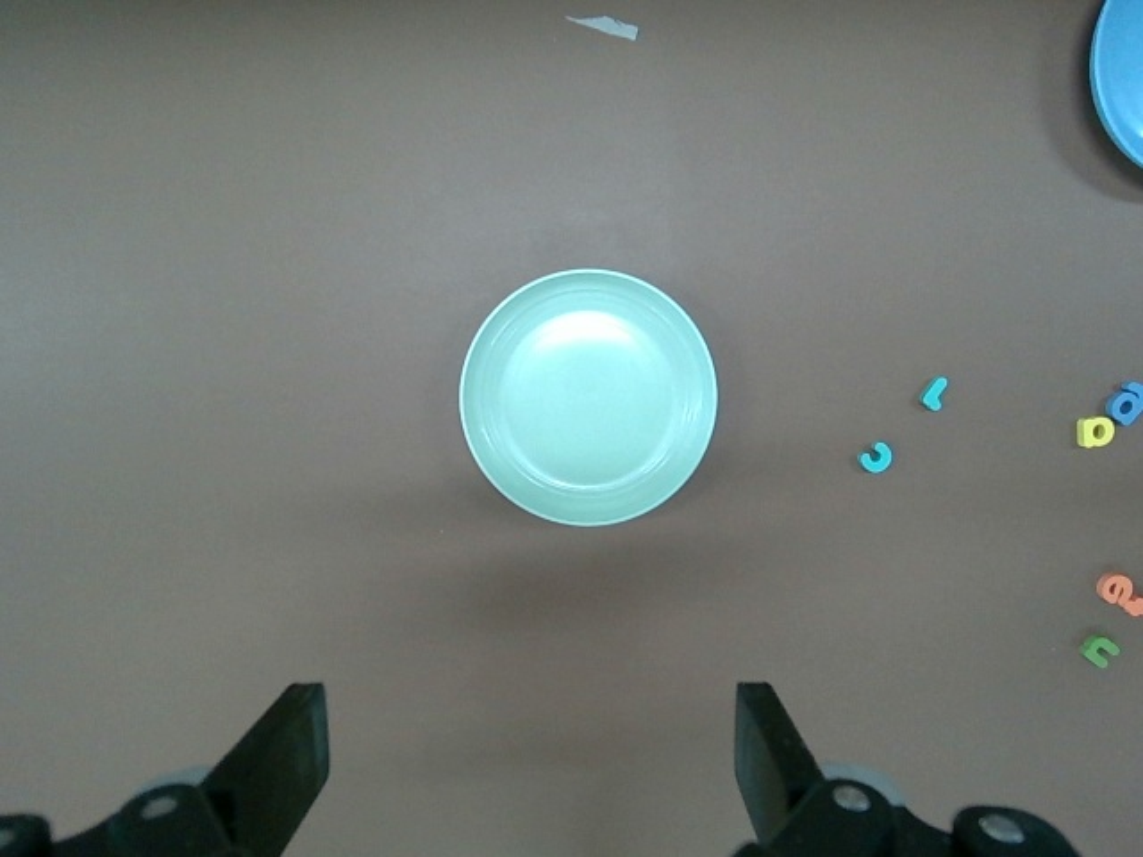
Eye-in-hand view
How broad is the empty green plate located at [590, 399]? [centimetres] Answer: 19.8
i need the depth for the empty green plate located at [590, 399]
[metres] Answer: 0.547
